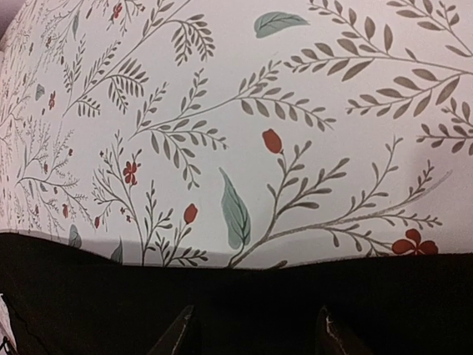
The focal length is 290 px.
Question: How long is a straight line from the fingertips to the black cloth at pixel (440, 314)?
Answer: 0.064 metres

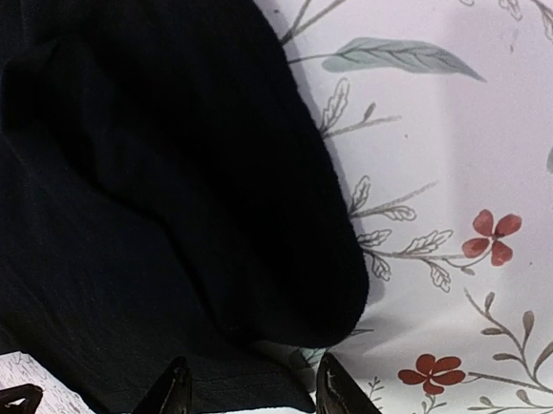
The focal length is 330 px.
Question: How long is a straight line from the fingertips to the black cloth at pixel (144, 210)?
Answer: 0.060 metres

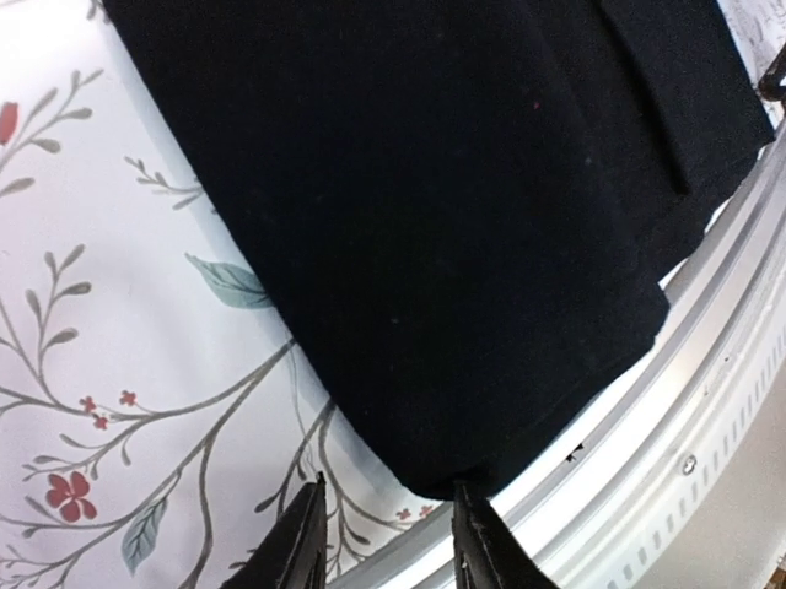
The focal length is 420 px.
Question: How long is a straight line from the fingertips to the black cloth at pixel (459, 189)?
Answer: 0.079 metres

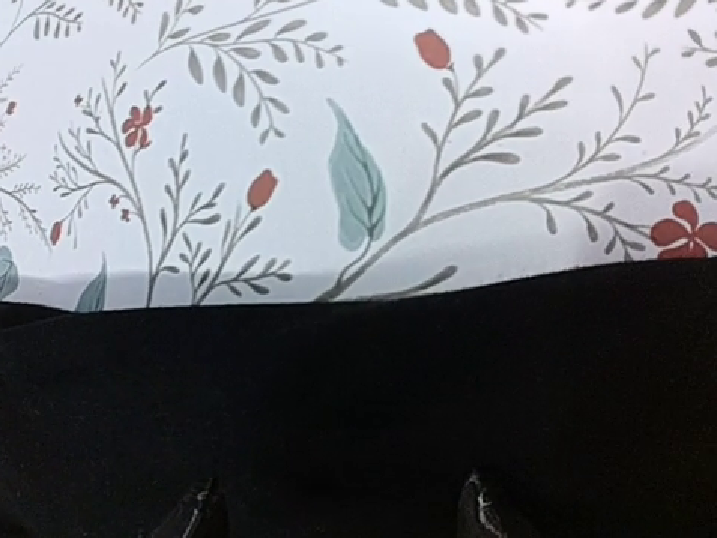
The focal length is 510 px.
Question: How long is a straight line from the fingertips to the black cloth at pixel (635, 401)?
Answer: 0.059 metres

